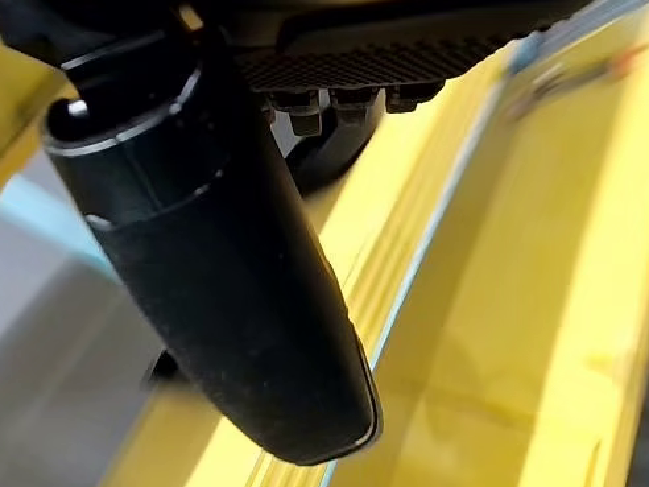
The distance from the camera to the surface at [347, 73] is 7.1 centimeters.
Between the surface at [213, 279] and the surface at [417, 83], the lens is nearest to the surface at [213, 279].
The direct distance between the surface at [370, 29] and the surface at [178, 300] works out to 5.0 centimeters.
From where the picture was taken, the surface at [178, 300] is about 6.2 centimeters away.
